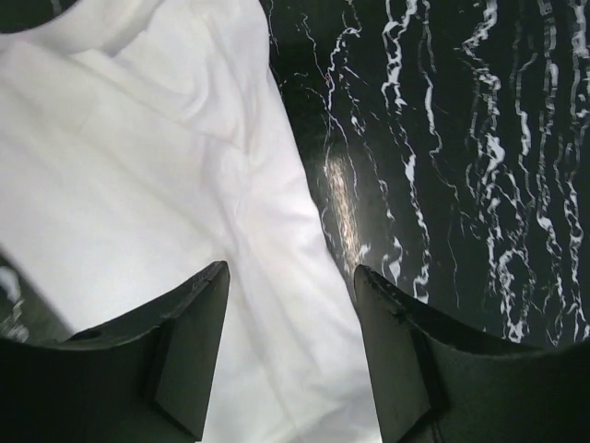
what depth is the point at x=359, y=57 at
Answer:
roughly 13.3in
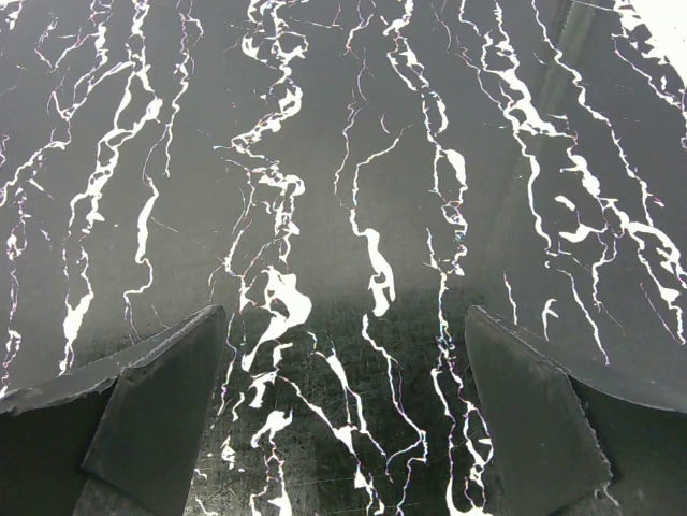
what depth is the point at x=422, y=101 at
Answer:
roughly 11.0in
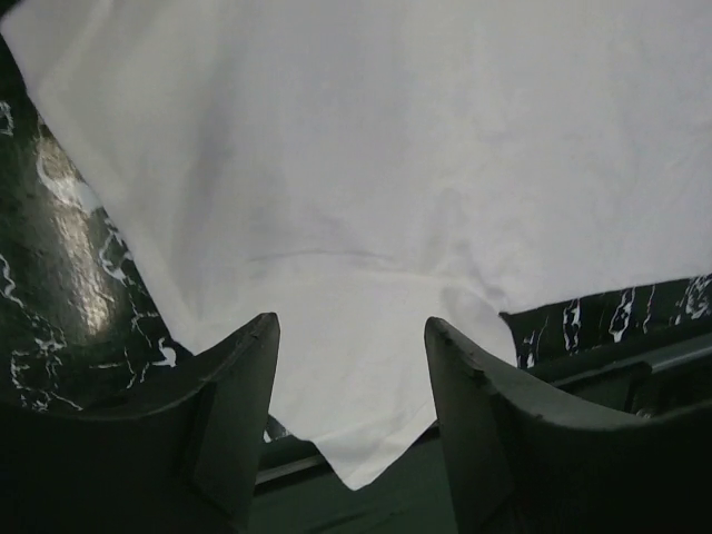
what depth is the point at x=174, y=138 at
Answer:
roughly 8.4in
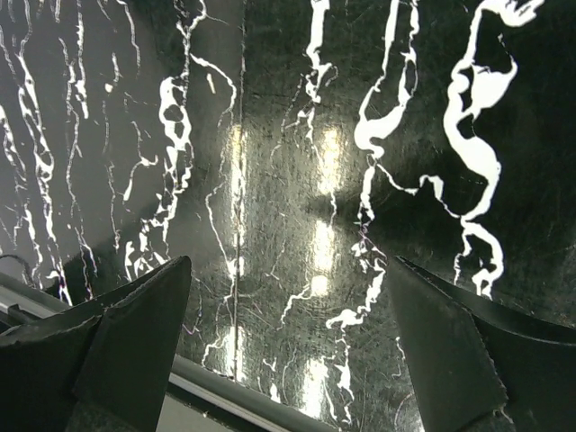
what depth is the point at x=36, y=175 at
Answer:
roughly 12.2in
